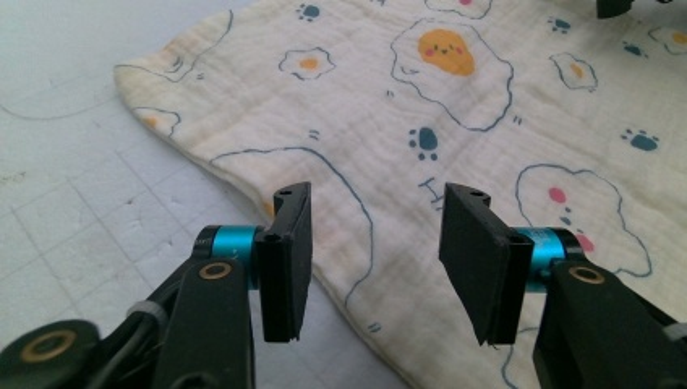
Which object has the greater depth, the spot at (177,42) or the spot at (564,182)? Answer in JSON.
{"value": "spot at (177,42)"}

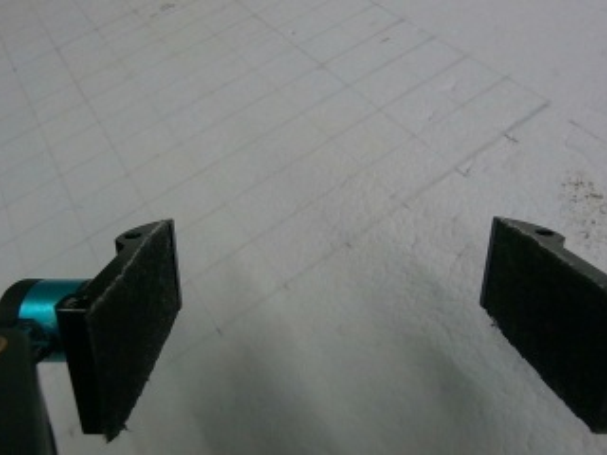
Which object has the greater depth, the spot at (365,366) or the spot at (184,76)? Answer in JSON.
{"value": "spot at (184,76)"}

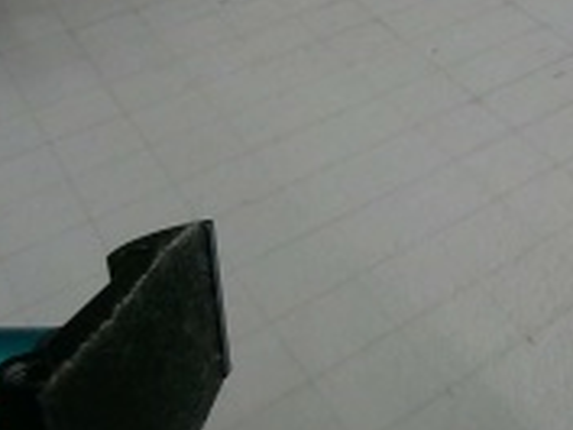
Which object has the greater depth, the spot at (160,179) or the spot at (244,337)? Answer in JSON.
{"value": "spot at (160,179)"}

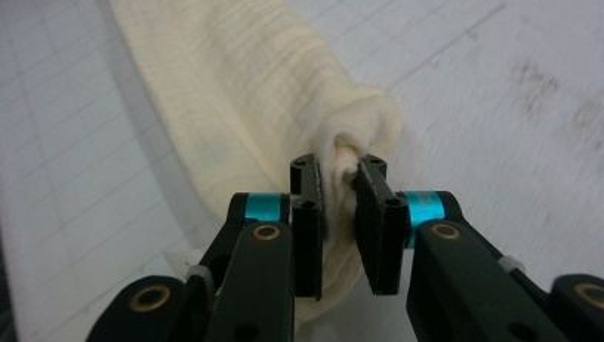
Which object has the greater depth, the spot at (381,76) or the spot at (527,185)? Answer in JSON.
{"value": "spot at (381,76)"}

